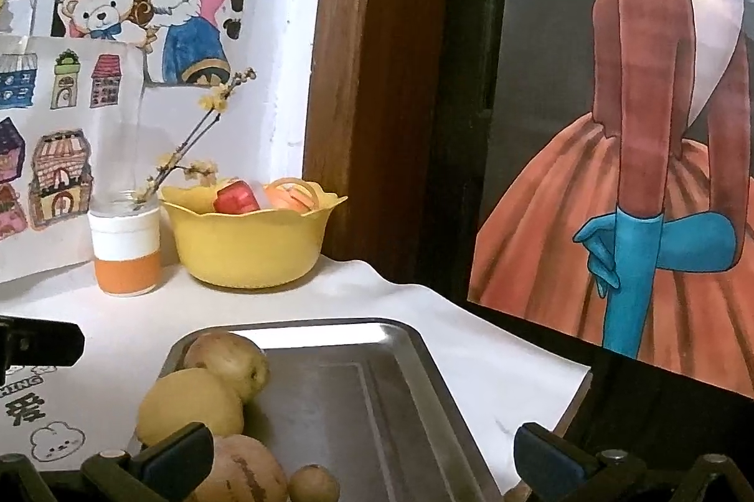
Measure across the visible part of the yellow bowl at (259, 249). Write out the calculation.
Actual span ≈ 16.3 cm
Opposite edges: (175, 238), (324, 233)
Span in pixels = √((324 − 175)² + (238 − 233)²) = 149 px
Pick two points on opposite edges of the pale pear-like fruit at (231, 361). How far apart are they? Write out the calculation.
Actual span ≈ 5.4 cm
Opposite edges: (195, 340), (266, 382)
Span in pixels = √((266 − 195)² + (382 − 340)²) = 82 px
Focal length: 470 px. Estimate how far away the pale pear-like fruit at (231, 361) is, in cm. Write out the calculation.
Depth = focal length × actual span ÷ span in pixels = 470 × 5.4 ÷ 82 = 31.0 cm
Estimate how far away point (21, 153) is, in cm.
35.5
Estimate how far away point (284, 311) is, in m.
0.467
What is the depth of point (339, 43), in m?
0.526
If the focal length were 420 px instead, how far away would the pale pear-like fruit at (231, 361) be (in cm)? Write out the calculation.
Depth = focal length × actual span ÷ span in pixels = 420 × 5.4 ÷ 82 = 27.7 cm
